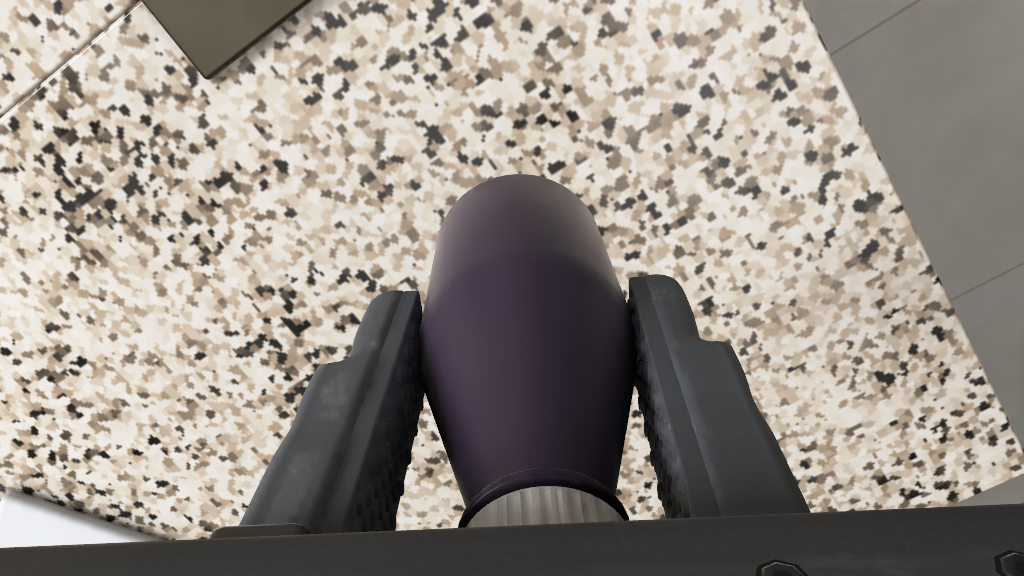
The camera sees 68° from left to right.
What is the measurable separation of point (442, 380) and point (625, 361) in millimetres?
32

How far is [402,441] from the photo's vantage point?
131mm

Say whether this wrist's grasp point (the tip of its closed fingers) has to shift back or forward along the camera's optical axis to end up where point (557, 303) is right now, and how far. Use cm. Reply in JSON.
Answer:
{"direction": "back", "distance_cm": 3.2}

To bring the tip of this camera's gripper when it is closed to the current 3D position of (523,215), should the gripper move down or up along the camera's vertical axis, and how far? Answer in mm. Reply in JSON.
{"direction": "up", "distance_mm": 23}

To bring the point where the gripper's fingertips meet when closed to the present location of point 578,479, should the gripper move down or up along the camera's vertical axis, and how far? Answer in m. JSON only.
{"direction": "down", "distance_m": 0.017}

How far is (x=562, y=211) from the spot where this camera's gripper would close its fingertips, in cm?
2.7

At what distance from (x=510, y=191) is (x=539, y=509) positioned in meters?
0.101

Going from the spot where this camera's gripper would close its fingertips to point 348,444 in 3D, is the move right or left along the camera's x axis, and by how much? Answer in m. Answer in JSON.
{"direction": "left", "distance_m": 0.027}

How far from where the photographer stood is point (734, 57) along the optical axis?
0.294 meters

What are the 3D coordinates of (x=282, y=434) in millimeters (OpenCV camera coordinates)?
(-113, 72, 373)

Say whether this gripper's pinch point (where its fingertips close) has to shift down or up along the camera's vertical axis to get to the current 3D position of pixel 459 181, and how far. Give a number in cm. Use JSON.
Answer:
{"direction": "up", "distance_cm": 5.2}

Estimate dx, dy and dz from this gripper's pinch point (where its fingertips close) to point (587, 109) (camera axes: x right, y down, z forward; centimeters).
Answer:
(2.7, -7.9, 14.0)

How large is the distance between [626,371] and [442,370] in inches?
1.27

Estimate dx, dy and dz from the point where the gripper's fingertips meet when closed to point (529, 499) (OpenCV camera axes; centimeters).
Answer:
(-0.1, 1.9, -6.9)

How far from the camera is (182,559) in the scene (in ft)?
0.247

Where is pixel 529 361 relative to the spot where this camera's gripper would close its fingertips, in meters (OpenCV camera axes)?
(0.000, 0.004, -0.044)

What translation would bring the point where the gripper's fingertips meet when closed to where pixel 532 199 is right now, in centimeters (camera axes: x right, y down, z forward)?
(0.2, -2.8, 1.0)

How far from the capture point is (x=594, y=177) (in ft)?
1.035

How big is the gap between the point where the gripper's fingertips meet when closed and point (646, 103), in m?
0.169

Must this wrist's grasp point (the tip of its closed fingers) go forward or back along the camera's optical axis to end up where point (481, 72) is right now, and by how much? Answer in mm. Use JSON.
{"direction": "forward", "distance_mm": 136}
